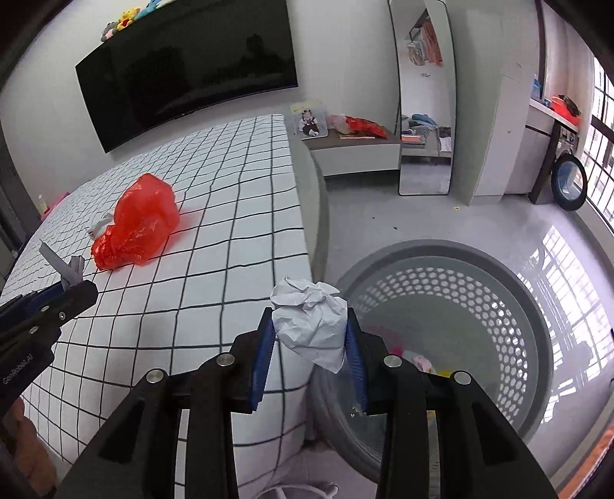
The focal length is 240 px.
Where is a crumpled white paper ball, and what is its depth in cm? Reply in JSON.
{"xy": [311, 323], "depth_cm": 10.5}
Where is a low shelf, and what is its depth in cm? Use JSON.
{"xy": [357, 150], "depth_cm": 123.5}
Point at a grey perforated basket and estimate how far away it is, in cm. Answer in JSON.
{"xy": [476, 284], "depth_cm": 24.5}
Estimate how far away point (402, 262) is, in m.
0.26
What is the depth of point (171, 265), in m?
0.23
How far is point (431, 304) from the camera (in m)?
0.30
